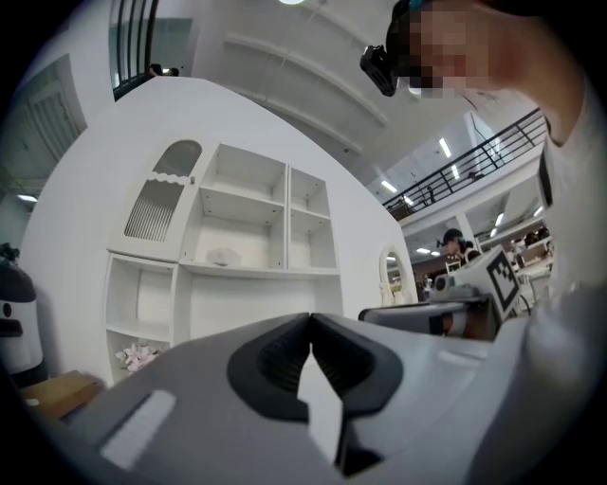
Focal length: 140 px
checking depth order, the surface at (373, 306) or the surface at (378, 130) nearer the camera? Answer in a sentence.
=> Measured from the camera, the closer of the surface at (373, 306) and the surface at (378, 130) is the surface at (373, 306).
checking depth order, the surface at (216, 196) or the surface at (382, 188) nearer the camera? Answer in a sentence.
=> Measured from the camera, the closer of the surface at (216, 196) and the surface at (382, 188) is the surface at (216, 196).
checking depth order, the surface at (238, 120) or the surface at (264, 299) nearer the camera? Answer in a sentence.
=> Measured from the camera, the closer of the surface at (238, 120) and the surface at (264, 299) is the surface at (264, 299).
